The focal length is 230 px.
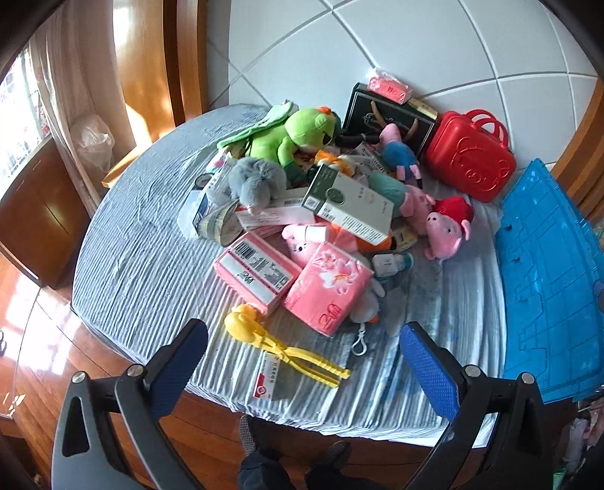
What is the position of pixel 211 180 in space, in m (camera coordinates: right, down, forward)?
(-0.185, -0.152, 0.430)

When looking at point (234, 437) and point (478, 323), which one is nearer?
point (478, 323)

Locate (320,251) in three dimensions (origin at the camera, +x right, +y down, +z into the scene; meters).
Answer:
(0.027, -0.005, 0.332)

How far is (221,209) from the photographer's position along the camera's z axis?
1.230 feet

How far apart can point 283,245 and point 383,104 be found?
1.734 ft

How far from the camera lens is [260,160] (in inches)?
13.87

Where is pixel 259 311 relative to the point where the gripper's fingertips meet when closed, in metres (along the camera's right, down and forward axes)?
(-0.063, 0.050, 0.206)

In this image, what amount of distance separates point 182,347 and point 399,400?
0.365 m

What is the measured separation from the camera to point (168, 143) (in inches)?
22.83

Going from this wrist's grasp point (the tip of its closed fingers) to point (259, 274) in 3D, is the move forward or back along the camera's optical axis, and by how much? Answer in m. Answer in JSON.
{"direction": "forward", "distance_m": 0.209}

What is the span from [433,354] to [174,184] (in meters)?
0.589

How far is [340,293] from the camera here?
31.8 centimetres

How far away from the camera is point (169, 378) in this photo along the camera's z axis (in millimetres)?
73

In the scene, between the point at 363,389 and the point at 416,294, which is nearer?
the point at 363,389

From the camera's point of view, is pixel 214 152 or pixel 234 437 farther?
pixel 234 437

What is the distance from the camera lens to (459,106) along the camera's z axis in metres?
0.551

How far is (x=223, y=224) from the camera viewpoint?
1.203 feet

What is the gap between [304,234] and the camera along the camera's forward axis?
35.9 cm

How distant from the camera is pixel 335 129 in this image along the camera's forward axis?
0.592 m

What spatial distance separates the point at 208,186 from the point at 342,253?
11.82 inches

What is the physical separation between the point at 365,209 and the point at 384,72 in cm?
53.7

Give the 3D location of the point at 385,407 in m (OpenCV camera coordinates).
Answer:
(0.135, 0.245, 0.297)

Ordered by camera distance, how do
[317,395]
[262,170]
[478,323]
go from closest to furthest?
1. [317,395]
2. [262,170]
3. [478,323]

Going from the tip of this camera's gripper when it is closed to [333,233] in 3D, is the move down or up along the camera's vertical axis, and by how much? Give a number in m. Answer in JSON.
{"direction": "up", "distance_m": 0.070}

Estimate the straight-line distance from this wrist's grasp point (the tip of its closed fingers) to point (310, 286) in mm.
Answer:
196

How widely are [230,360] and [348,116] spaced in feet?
2.392

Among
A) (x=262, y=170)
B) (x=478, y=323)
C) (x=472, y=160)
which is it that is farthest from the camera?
(x=472, y=160)
